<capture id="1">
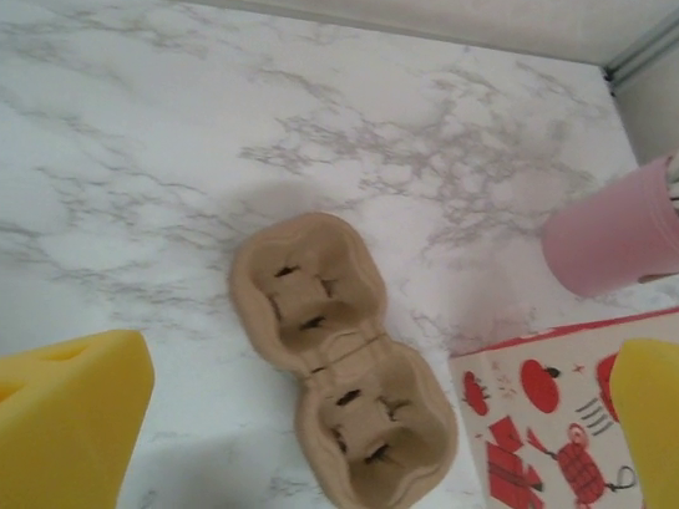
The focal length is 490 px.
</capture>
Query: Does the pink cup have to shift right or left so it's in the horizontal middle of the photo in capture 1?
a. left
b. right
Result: a
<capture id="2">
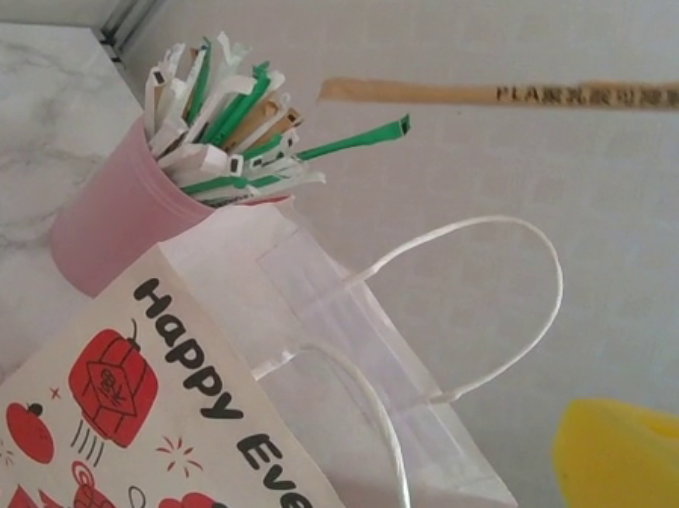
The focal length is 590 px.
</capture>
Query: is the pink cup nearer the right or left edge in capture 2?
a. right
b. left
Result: b
